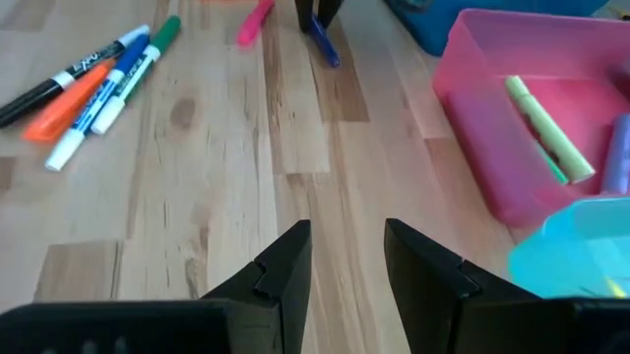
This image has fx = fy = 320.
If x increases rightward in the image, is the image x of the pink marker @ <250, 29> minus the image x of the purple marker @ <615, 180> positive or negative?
Negative
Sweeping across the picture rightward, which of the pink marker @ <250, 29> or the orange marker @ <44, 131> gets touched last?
The pink marker
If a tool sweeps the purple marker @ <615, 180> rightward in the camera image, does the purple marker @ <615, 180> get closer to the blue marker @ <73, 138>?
No
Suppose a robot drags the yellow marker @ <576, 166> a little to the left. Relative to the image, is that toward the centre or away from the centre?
Toward the centre
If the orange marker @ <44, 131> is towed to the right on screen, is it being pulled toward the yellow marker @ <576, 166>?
Yes
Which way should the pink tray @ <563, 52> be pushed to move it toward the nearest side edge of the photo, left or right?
Right
